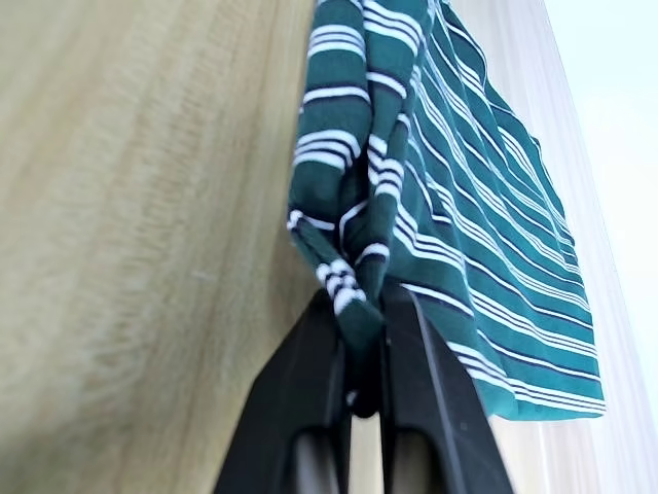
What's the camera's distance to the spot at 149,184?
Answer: ~89 mm
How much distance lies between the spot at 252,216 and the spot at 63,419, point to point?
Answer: ~68 mm
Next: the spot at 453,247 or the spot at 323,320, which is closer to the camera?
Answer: the spot at 323,320
